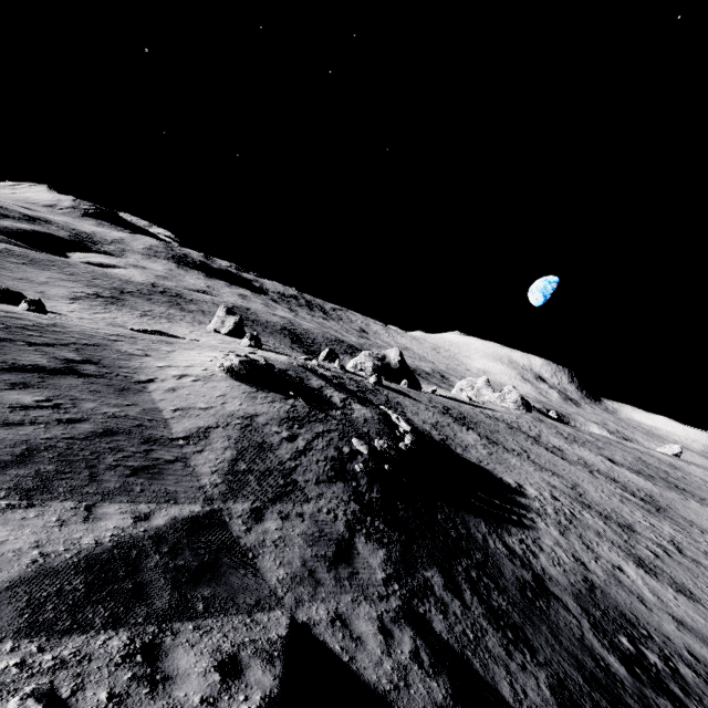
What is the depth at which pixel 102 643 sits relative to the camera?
447cm

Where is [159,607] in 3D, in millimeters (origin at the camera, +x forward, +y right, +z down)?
(5586, -3064, 4006)

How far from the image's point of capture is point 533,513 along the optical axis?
22594 millimetres

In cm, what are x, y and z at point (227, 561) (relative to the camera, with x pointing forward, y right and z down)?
(774, -277, 454)

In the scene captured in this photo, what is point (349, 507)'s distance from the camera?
13273mm

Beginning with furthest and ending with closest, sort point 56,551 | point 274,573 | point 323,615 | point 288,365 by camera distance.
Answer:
point 288,365 > point 274,573 > point 323,615 > point 56,551

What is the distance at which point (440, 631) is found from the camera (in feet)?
29.6

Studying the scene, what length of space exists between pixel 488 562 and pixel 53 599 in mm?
14464

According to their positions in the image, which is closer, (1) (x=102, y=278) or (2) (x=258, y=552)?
(2) (x=258, y=552)

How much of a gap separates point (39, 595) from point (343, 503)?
9.74 m

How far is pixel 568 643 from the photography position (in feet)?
36.6

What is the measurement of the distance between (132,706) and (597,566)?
2230 cm

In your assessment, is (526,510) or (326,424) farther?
(526,510)

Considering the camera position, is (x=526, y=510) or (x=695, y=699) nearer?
(x=695, y=699)

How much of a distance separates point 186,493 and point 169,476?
829 mm

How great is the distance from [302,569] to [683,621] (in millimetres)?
19077

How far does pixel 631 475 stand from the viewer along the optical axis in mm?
51719

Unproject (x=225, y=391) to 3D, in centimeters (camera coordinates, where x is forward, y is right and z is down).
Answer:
(1773, -646, 186)

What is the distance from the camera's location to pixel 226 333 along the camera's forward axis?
57.2 meters

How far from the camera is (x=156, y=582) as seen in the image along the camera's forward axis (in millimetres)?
6055

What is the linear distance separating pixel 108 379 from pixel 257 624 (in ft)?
40.0

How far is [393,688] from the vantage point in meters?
6.30

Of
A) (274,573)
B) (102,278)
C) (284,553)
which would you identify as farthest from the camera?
(102,278)
